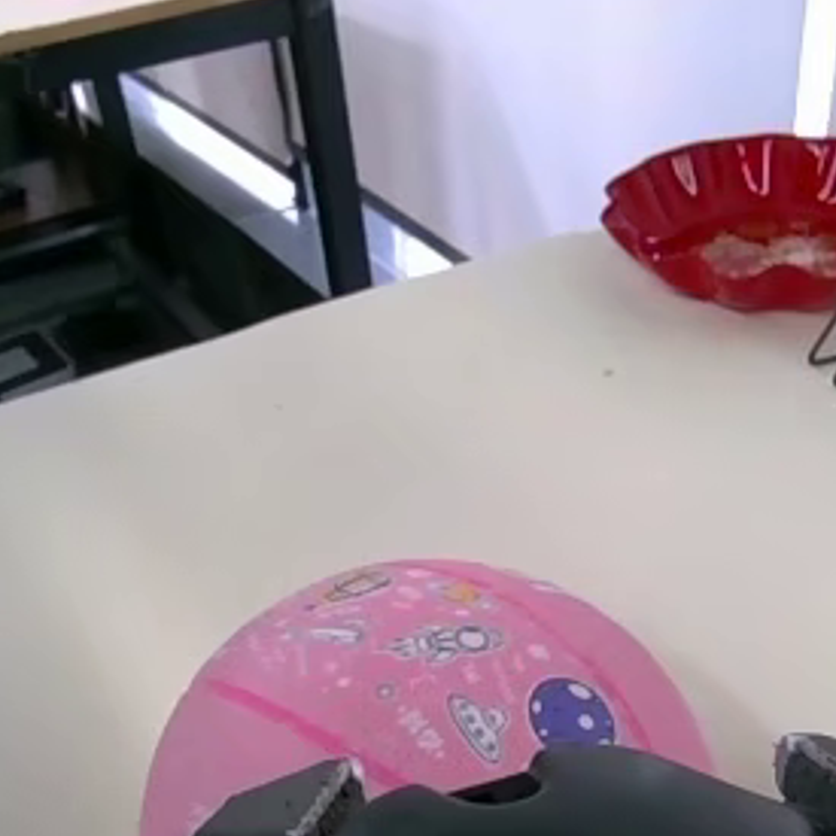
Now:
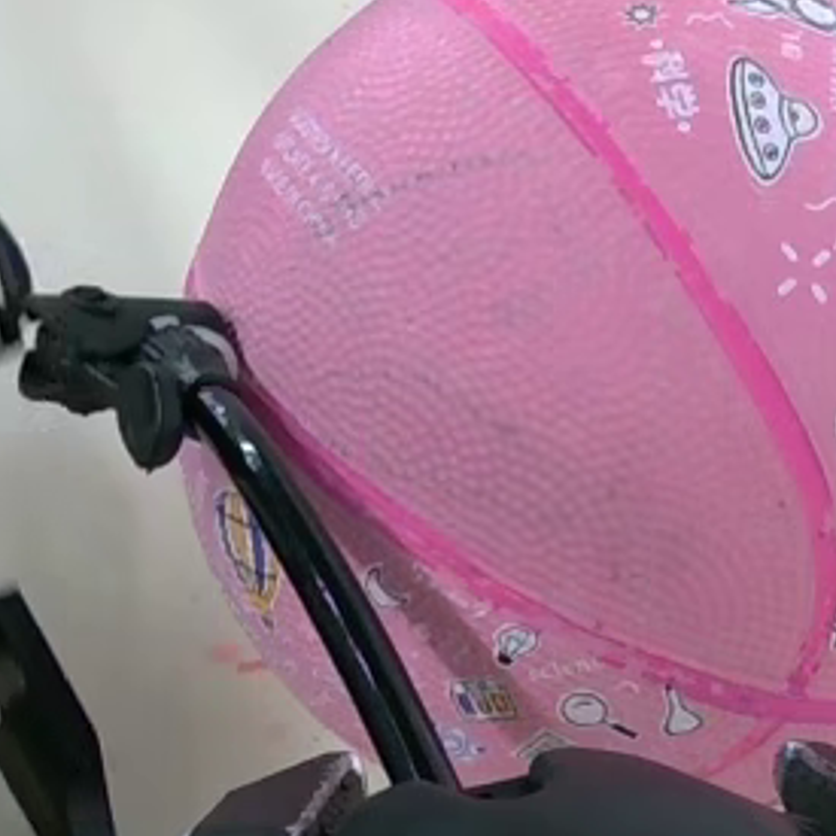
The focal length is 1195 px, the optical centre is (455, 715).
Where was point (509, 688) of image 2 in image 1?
out of view
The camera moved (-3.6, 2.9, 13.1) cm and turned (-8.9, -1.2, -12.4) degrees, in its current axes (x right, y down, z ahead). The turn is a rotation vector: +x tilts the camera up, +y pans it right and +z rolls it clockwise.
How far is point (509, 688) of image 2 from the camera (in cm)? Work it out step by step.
Same point in image 1: out of view, so can't triangulate
Estimated depth ~ 19.8 cm
